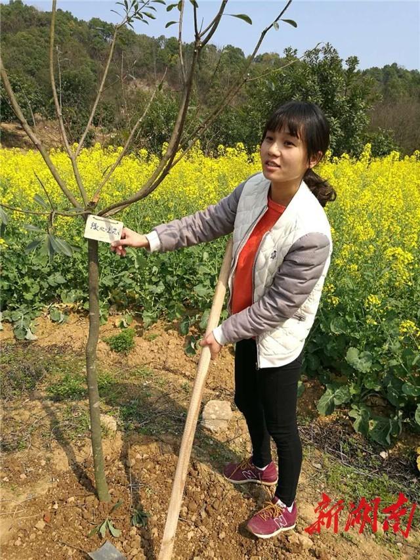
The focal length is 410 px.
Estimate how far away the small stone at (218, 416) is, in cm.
272.1
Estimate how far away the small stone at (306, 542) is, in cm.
196.9
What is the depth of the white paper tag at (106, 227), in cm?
149.8
